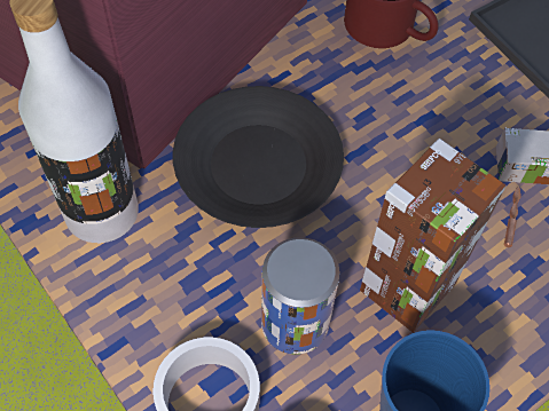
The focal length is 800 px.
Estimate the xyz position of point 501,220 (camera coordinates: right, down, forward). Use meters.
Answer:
(0.243, 0.016, 0.845)

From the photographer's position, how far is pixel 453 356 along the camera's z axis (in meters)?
0.673

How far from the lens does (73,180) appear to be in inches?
28.29

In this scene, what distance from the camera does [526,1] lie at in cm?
100.6

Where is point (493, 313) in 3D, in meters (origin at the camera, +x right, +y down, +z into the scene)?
(0.219, 0.108, 0.790)

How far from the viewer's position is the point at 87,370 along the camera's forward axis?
1415mm

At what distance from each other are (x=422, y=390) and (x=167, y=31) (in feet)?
1.358

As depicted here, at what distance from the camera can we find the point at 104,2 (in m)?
0.659

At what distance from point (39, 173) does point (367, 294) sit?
0.371 m

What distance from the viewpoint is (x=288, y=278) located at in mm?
671

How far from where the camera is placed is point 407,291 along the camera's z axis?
0.726 meters

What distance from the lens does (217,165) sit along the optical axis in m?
0.868

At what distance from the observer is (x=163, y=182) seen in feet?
2.823

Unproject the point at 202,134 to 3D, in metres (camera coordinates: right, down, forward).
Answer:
(-0.079, -0.078, 0.878)
